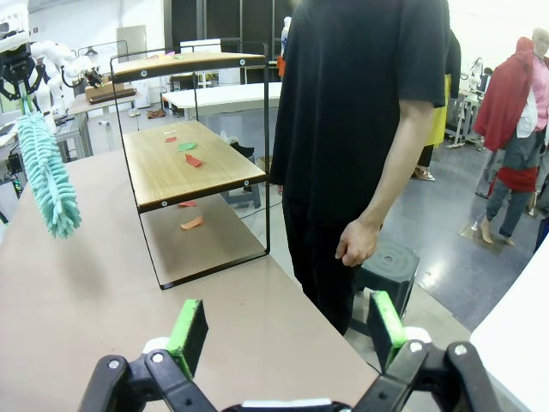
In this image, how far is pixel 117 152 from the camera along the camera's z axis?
3.445ft

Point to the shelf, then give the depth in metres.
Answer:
[215, 176], 0.479 metres

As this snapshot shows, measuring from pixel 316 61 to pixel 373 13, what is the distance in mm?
160

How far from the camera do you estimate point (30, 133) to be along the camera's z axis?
0.423m

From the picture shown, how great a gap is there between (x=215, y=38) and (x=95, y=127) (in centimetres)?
451.1

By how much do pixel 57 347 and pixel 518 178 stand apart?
2354 mm

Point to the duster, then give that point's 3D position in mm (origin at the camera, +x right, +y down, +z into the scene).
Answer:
[47, 180], at (-358, -54, 393)

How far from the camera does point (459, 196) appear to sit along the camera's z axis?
8.135ft

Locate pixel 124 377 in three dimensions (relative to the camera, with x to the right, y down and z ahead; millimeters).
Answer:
(-51, 55, 86)

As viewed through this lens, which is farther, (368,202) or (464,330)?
(464,330)

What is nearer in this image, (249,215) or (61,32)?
(249,215)

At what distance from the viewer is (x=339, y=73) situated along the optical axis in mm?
538

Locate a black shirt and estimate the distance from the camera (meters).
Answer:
(360, 129), 0.566 meters

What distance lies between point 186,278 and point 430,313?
1366 millimetres

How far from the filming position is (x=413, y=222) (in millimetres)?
2143

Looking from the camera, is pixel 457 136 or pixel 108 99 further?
pixel 457 136

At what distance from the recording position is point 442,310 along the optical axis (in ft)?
4.637

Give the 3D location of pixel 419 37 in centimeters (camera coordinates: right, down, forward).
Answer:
(25.3, -30.9, 43.3)

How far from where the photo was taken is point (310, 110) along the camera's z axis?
2.090 ft

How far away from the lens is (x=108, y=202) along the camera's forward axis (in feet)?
2.403
